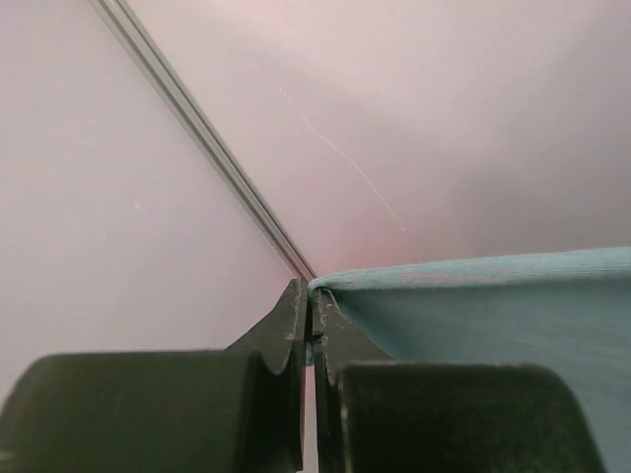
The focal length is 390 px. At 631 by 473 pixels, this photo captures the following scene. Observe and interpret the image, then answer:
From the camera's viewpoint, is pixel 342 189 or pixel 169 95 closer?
pixel 169 95

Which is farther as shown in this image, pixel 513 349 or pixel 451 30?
pixel 451 30

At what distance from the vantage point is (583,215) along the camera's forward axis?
2.355 ft

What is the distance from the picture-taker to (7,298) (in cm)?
33.1

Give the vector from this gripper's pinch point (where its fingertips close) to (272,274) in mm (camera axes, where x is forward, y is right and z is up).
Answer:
(581, -82, -46)

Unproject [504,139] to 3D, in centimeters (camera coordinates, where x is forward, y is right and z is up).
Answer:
(63.5, 31.1, 16.8)

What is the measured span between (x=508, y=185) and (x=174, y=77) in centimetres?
59.9

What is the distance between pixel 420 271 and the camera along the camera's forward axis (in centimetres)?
15.6

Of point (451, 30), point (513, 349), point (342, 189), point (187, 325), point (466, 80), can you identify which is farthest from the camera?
point (342, 189)

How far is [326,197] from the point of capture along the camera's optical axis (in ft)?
2.404

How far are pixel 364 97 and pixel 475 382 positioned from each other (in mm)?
625

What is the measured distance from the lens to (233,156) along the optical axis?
69.0 cm

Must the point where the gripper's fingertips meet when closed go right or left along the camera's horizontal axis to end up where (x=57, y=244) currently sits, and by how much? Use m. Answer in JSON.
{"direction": "left", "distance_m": 0.258}

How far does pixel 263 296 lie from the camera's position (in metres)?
0.677

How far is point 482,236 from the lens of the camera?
0.768 m

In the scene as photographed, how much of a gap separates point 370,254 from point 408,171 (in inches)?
8.20

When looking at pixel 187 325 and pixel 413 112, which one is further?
pixel 413 112

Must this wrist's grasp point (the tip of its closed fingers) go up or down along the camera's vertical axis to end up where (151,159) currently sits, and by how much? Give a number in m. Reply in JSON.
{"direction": "up", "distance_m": 0.132}

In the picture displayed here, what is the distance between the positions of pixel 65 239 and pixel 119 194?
0.097 metres

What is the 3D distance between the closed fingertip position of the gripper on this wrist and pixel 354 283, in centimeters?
1.7

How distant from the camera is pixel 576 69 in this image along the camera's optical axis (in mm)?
558

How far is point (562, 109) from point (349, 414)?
0.716 meters

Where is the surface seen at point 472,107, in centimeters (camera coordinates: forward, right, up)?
(60.5, 24.7, 21.0)

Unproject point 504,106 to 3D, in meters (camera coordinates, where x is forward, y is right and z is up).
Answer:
(0.600, 0.295, 0.210)

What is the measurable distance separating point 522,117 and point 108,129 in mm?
607

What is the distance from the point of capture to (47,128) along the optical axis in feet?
1.341

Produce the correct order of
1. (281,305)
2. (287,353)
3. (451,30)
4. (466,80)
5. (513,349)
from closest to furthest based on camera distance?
(287,353)
(281,305)
(513,349)
(451,30)
(466,80)
